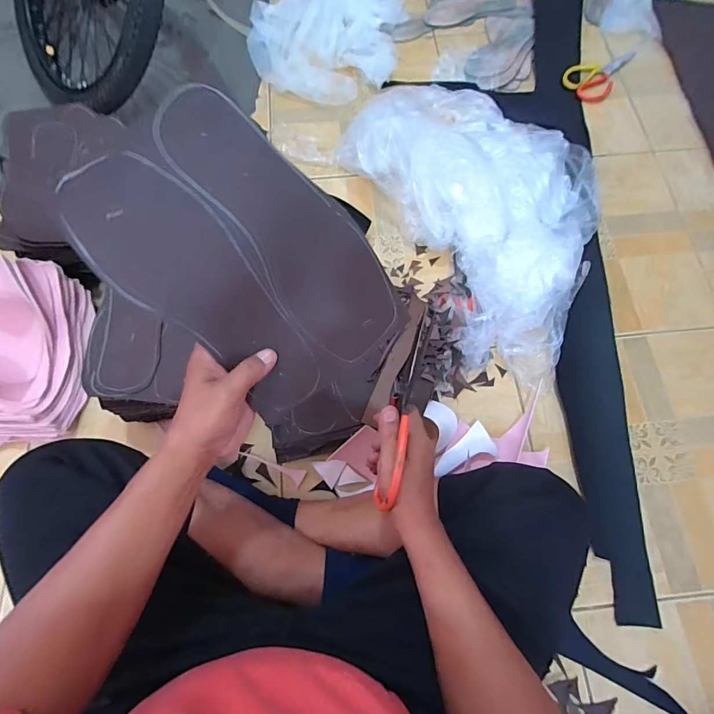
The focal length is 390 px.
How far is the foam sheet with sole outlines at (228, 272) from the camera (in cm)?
34.3
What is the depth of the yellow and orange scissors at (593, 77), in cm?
88.4
